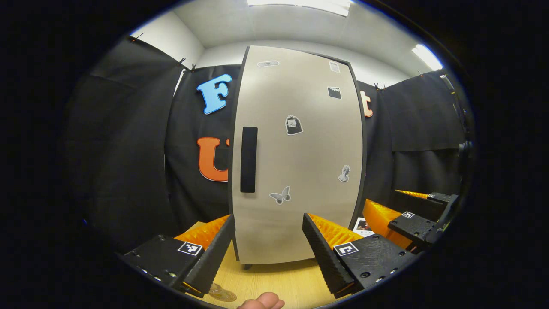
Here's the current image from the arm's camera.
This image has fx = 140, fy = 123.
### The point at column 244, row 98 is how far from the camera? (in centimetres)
32.2 cm

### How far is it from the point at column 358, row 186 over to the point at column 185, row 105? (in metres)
1.059 m

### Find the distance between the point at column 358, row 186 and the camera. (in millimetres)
341 mm

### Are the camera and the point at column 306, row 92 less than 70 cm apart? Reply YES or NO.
YES

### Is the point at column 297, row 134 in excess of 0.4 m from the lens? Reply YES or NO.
NO

